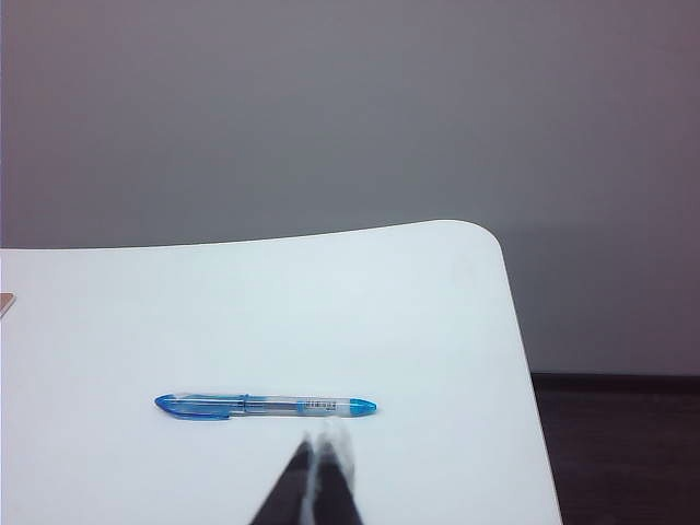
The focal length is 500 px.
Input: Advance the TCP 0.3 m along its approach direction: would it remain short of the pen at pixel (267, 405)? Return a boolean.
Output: false
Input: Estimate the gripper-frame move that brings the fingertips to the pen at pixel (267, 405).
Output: left 5.5 cm, then down 17.8 cm, then forward 17.3 cm
